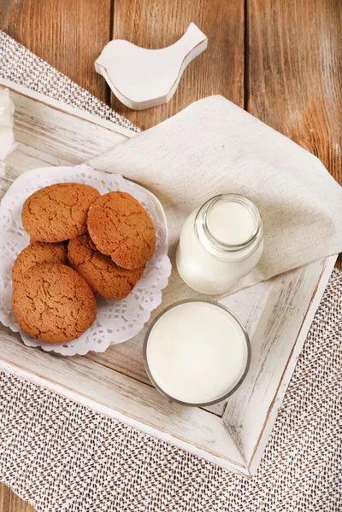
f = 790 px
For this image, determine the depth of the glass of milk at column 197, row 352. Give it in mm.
About 625 millimeters.
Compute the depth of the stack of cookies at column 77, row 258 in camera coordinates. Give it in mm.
Maybe 611 millimeters.
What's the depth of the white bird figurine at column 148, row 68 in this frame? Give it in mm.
695 millimeters.
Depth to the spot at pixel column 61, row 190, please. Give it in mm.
It's 614 millimeters away.
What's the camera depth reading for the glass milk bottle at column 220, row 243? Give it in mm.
Around 574 millimeters.
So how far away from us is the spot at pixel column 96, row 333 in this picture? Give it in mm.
Looks like 631 millimeters.
